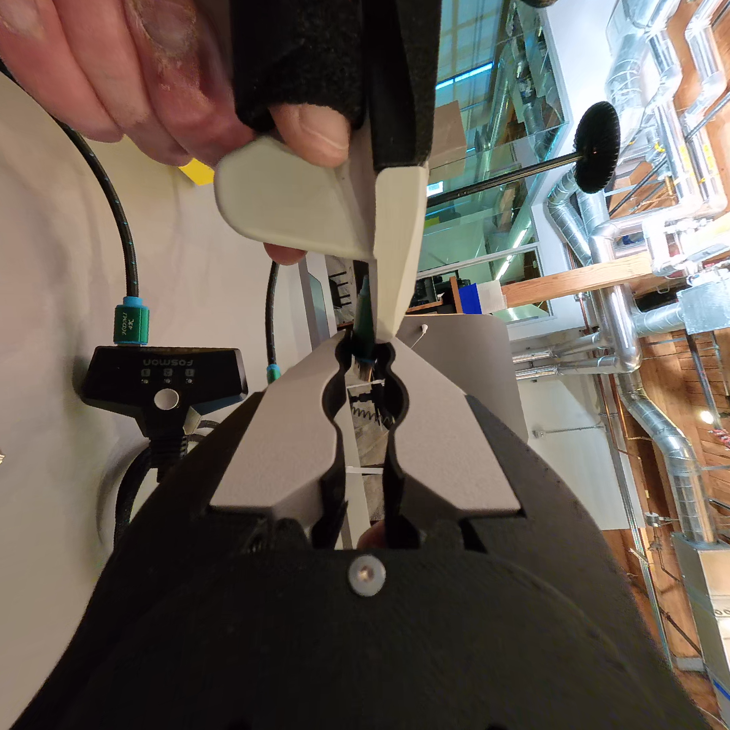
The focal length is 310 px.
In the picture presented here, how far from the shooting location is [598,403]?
418.9cm

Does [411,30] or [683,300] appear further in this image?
[683,300]

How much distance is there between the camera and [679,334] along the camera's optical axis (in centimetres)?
317.6

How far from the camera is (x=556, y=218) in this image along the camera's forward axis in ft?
11.240

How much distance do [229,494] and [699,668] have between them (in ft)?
21.706

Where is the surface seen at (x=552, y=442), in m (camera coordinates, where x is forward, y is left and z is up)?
(4.319, -2.646, -1.091)

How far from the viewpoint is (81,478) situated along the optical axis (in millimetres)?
193

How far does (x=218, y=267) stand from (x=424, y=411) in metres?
0.362

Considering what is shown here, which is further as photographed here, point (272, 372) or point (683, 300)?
point (683, 300)

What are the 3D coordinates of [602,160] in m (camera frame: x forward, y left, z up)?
(1.544, -1.199, 1.032)

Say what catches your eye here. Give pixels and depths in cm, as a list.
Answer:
- switch (164, 379): 20.6 cm

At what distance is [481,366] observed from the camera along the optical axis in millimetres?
575

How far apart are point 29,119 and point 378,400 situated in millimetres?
1947

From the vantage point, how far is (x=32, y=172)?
0.199 meters

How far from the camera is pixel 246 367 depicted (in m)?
0.382

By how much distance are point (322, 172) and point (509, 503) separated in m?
0.096

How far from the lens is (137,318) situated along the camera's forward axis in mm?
211

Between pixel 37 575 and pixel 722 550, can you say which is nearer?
pixel 37 575
